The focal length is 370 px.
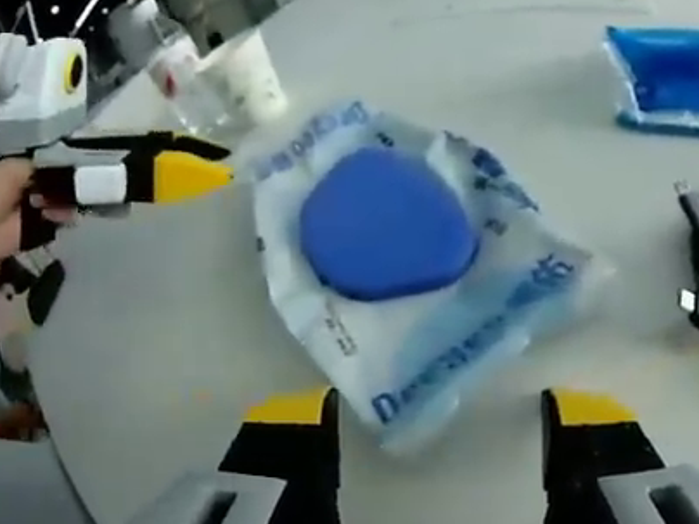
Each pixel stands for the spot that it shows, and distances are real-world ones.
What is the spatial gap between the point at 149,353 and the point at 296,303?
134mm

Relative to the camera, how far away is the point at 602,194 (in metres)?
0.139

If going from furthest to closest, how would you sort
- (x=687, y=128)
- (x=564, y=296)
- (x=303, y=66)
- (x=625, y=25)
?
(x=303, y=66), (x=625, y=25), (x=687, y=128), (x=564, y=296)

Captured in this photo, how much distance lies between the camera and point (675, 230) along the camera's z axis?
112mm

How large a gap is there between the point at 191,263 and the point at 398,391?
0.619ft

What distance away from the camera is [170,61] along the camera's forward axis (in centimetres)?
30.6

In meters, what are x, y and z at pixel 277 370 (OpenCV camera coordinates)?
(-0.036, 0.051, 0.168)

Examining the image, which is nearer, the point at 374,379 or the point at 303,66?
the point at 374,379

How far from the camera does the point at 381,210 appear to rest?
0.178 m

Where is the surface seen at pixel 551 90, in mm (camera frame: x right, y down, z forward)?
(126, -112, 193)

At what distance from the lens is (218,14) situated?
141.84 inches

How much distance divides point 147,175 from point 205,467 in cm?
16.1

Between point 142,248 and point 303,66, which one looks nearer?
point 142,248

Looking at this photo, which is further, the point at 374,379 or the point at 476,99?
the point at 476,99

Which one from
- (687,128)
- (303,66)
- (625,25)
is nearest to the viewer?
(687,128)

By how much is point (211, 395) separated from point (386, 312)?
0.350 feet

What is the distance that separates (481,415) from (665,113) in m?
0.193

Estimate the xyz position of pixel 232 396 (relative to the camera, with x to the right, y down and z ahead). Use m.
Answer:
(-0.062, 0.067, 0.171)

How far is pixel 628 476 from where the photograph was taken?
0.051 m

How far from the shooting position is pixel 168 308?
235 millimetres

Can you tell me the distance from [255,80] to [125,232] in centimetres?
21.1

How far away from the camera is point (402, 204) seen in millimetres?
175

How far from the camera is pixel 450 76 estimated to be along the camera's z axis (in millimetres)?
245
